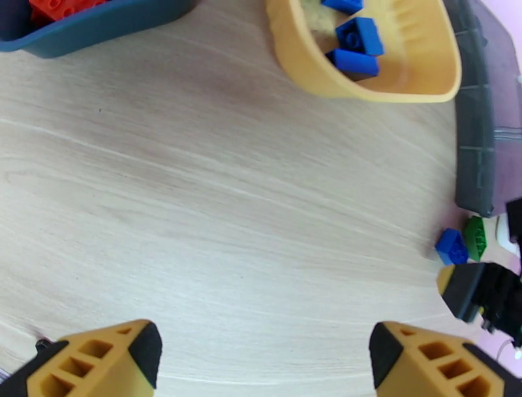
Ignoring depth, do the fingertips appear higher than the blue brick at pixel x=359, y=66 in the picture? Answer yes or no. no
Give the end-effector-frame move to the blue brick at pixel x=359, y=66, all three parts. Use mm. 66 millimetres to the right; 94 millimetres up; 132 millimetres forward
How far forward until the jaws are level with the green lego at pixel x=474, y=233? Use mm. 166 millimetres
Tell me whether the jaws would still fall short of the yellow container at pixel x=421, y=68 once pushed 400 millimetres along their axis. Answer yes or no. no
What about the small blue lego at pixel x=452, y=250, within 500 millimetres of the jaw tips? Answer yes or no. yes
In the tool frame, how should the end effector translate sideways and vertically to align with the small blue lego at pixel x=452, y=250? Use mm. 221 millimetres to the right; 82 millimetres down
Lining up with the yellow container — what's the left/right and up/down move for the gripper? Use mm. 145 millimetres to the right; 106 millimetres up
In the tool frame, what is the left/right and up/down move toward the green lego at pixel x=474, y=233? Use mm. 276 millimetres to the right; 75 millimetres down
